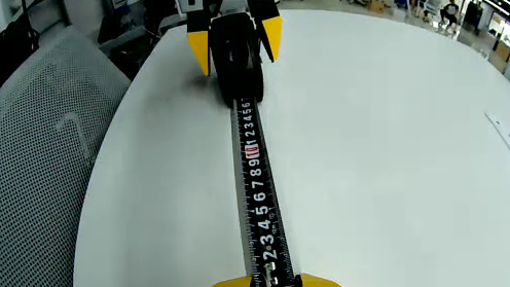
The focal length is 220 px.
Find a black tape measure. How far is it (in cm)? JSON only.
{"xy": [271, 272], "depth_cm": 11.7}
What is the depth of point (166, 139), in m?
0.196
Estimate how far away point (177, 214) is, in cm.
15.2
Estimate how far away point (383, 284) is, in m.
0.122
